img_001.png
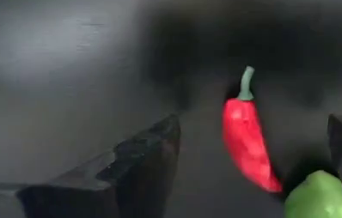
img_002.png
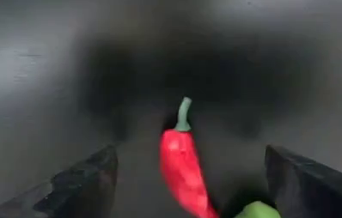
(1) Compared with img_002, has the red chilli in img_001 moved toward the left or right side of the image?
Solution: Right.
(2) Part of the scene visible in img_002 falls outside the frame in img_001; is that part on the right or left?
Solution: Right.
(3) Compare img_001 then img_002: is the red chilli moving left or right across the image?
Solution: Left.
